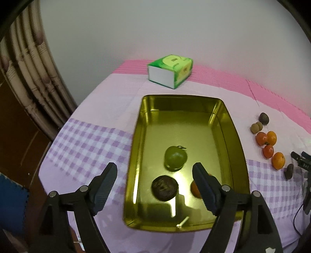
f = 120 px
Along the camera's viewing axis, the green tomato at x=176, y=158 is 17.7 cm out.
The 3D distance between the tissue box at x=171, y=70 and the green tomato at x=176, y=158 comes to 23.2 cm.
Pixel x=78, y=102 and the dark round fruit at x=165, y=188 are 110.1 cm apart.
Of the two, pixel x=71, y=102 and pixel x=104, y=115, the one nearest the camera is pixel x=104, y=115.
